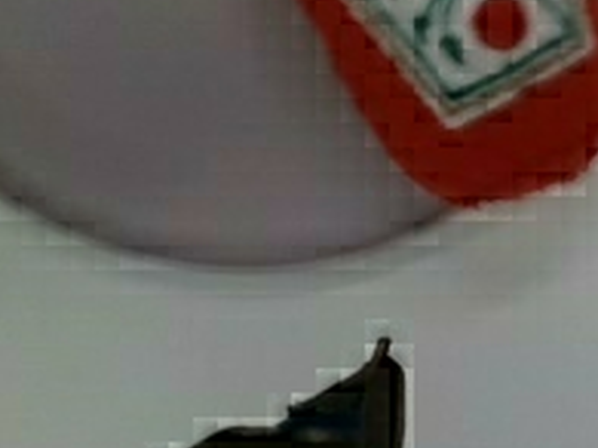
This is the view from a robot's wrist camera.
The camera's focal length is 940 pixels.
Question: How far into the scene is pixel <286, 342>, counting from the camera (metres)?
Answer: 0.287 m

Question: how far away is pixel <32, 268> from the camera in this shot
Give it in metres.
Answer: 0.301 m

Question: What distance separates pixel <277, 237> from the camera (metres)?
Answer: 0.290 m

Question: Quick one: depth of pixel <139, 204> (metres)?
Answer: 0.296 m

